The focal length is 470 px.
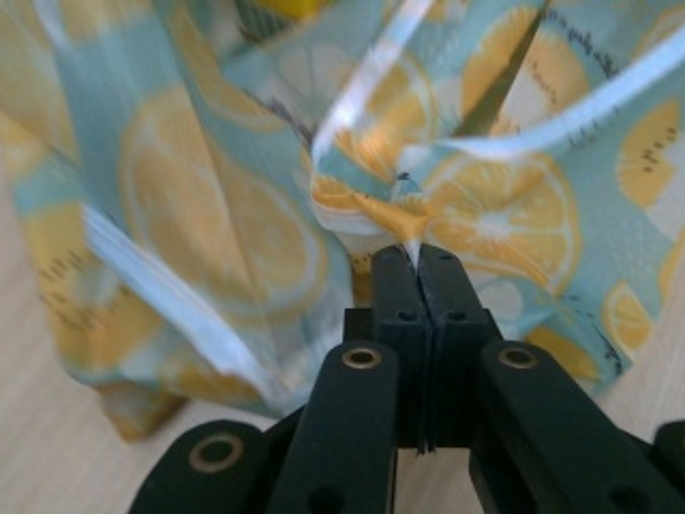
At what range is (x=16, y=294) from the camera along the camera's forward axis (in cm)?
15.8

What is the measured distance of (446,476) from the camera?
130 millimetres

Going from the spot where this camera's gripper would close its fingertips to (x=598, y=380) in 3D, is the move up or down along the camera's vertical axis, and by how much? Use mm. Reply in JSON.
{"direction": "down", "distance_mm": 26}

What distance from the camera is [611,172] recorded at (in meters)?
0.147

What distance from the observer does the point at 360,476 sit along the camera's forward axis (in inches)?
1.98

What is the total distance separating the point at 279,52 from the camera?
161 mm

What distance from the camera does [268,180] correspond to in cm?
13.5

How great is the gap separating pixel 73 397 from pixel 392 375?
120 mm

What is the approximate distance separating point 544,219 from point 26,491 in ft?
0.570

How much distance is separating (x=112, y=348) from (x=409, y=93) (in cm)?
11.5

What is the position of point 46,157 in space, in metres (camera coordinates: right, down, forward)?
(-0.064, -0.022, 0.103)

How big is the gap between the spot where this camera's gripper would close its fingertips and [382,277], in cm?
1.8

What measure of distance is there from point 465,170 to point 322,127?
0.158 feet

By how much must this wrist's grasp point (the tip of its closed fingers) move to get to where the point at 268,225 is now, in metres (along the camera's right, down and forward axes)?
(-0.034, -0.016, 0.015)

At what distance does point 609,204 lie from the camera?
0.144 meters

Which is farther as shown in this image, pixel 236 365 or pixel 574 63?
pixel 574 63

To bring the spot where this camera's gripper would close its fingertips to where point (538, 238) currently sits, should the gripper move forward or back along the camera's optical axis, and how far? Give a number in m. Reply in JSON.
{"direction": "forward", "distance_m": 0.028}

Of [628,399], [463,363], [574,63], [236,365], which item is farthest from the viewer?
[574,63]

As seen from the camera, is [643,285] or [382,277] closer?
[382,277]

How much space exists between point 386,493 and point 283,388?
2.63 inches

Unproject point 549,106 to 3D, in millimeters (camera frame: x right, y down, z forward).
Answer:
(70, -51, 154)

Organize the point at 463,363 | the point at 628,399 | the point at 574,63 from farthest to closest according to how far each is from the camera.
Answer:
1. the point at 574,63
2. the point at 628,399
3. the point at 463,363

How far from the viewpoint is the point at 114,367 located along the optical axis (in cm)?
9.9

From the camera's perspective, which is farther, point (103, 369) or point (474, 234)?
point (474, 234)

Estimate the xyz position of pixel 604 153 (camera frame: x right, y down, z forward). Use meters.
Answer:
(0.085, -0.034, 0.147)

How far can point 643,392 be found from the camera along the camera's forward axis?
129 mm

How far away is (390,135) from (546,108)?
0.181 feet
